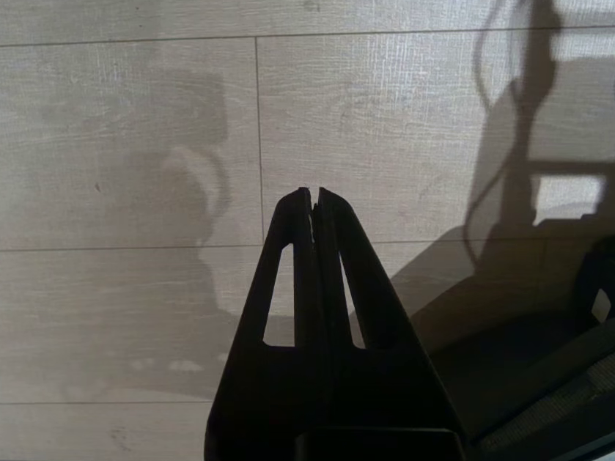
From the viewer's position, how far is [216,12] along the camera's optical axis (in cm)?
39.3

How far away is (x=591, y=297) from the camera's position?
0.48 meters

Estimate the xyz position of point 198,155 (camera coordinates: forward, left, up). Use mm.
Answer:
(438, 102, 70)

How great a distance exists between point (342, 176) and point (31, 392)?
0.43 m

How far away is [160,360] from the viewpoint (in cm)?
52.2

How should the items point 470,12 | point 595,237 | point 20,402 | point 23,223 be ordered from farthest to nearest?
point 20,402
point 595,237
point 23,223
point 470,12

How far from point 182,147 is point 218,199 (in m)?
0.06

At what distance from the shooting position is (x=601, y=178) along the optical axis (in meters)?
0.47

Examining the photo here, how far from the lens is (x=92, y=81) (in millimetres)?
407

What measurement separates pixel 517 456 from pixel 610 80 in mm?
329

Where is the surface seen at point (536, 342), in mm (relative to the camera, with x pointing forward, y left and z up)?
(481, -221, -108)

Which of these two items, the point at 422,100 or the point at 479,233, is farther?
the point at 479,233

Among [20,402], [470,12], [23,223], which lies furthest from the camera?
[20,402]

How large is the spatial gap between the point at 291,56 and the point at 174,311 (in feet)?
0.93

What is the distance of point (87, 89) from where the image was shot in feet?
1.34

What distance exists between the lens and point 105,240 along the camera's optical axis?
46.5 centimetres

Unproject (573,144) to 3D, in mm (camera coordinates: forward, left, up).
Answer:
(456, -243, 79)

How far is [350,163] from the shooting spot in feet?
1.48

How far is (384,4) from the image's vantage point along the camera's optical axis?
0.40 meters

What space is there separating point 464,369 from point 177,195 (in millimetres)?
320

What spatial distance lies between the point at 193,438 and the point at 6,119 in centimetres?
40.7

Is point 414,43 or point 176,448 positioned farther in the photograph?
point 176,448
